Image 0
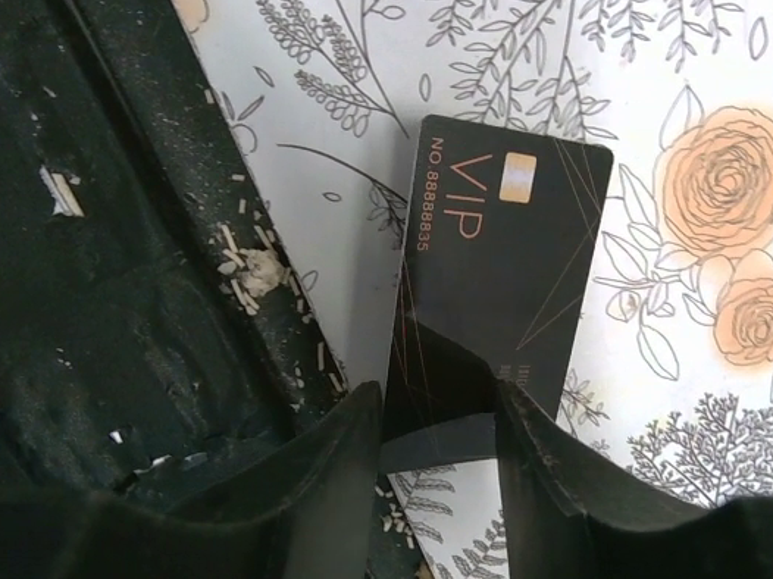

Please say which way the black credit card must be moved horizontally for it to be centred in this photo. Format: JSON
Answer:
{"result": "left"}
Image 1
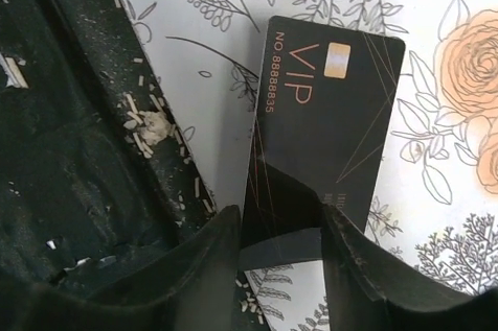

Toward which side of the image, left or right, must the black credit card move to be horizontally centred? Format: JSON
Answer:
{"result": "left"}
